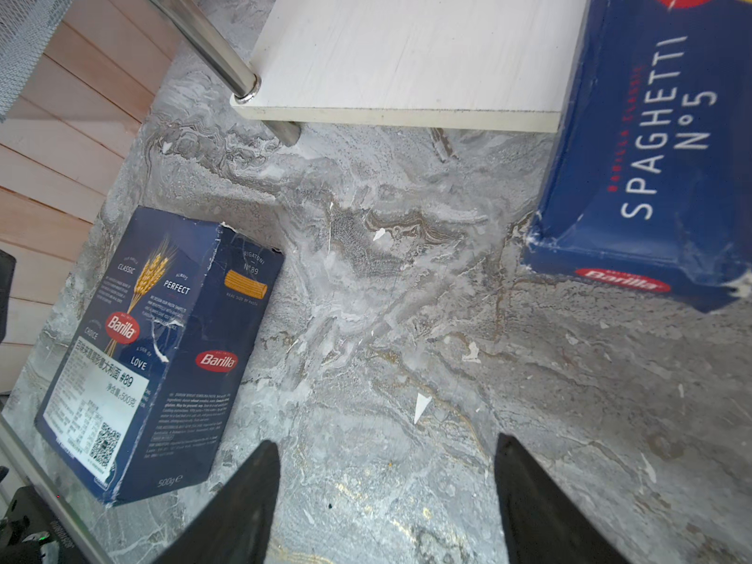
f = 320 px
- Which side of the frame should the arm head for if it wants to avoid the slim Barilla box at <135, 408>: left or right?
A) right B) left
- A
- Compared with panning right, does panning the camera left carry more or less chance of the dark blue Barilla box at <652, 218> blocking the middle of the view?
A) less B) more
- A
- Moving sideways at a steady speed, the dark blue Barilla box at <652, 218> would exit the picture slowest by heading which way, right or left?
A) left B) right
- A
